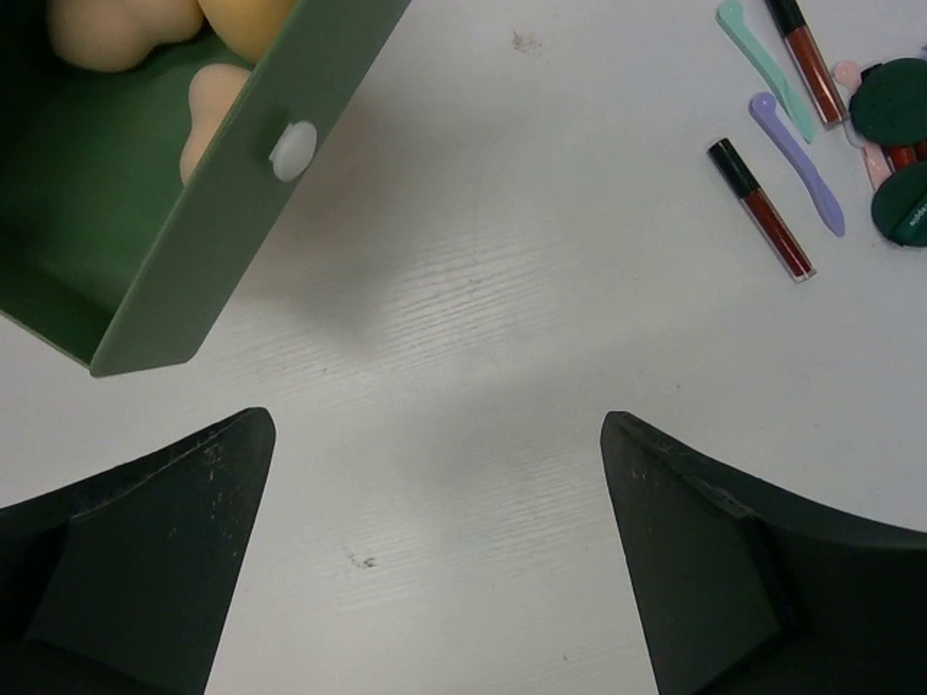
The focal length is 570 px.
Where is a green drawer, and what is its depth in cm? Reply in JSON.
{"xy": [123, 261], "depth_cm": 22.3}
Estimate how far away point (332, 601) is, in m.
0.372
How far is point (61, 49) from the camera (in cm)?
20.2
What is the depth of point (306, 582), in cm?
37.2
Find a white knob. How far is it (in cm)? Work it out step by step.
Pixel: (294, 151)
Endpoints: (278, 177), (310, 124)
Apparent size = sqrt((310 - 278)^2 + (177 - 124)^2) = 62 px
Actual size ≈ 2.1 cm
Depth = focal length * actual size / apparent size = 570 * 2.1 / 62 = 19.3 cm
